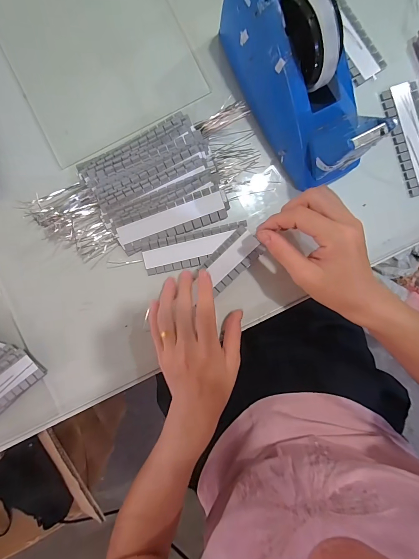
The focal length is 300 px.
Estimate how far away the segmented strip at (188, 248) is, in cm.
34.8
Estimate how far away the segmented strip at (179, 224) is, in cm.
34.6
